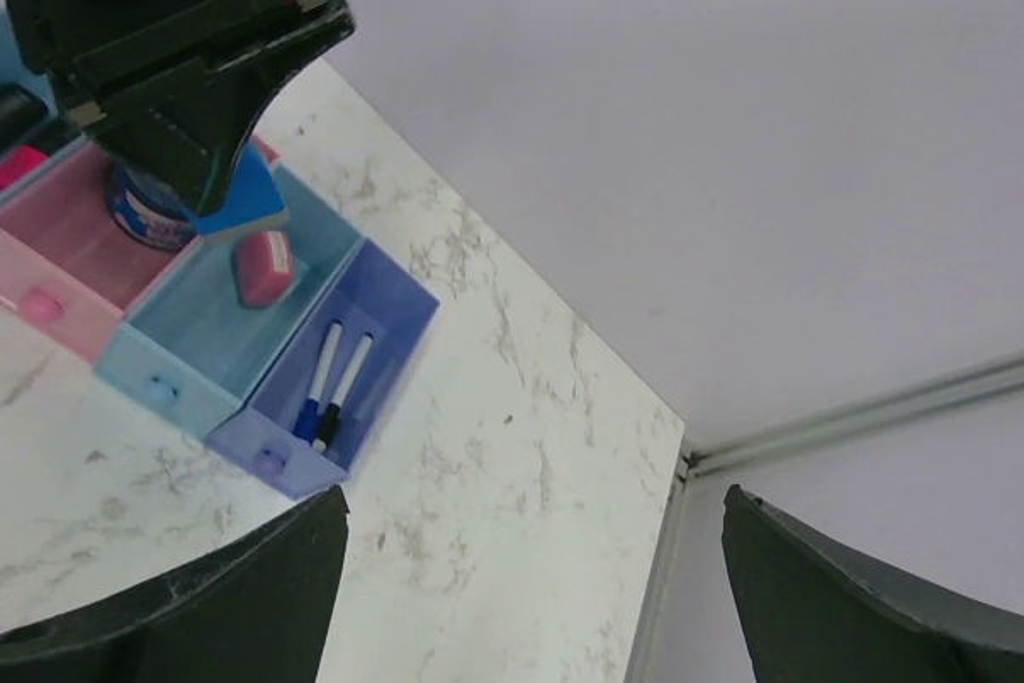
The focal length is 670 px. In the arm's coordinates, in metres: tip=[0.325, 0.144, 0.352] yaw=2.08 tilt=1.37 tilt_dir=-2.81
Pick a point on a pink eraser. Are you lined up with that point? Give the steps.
Pink eraser: pixel (262, 259)
Going straight down, the gripper lands at: (155, 637)
Gap right in the image ≈ 0.001 m
Gap up in the image ≈ 0.236 m
Image right, in the arm's axes = (cos(yaw), sin(yaw)) = (cos(2.08), sin(2.08)) = (-0.487, 0.873)
Image up, in the arm's axes = (-sin(yaw), cos(yaw)) = (-0.873, -0.487)
Move = gap right × image right + gap up × image up = 0.001 × (-0.487, 0.873) + 0.236 × (-0.873, -0.487) = (-0.207, -0.114) m
New position = tip + move = (0.325, 0.144) + (-0.207, -0.114) = (0.118, 0.030) m
Distance to move = √((-0.207)² + (-0.114)²) = 0.236 m
Lined up (within 0.02 m)? 0.236 ≥ 0.02, so no
